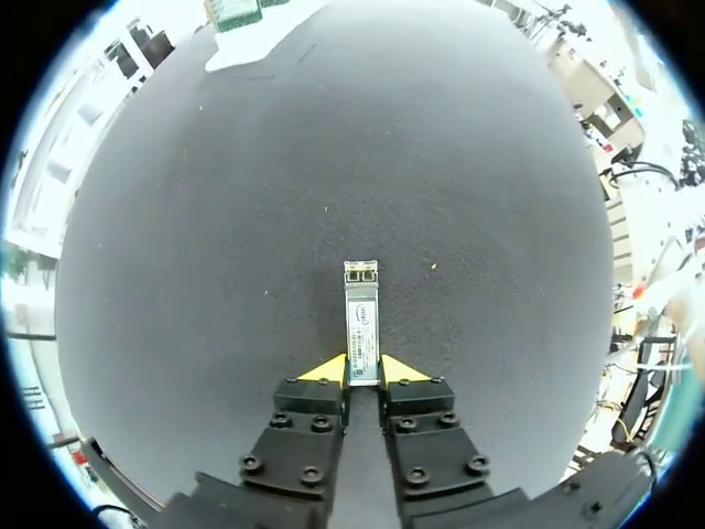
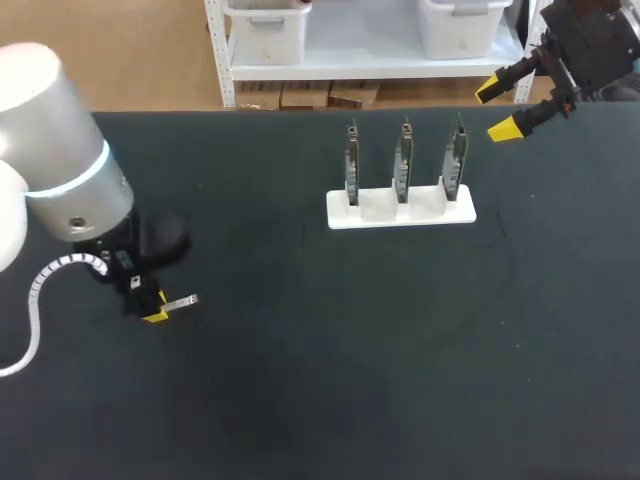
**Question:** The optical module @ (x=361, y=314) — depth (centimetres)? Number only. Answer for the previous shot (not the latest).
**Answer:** 9.9

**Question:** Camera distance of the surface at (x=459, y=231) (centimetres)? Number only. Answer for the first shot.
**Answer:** 11.8

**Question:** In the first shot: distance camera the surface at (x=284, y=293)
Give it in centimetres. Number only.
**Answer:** 10.9

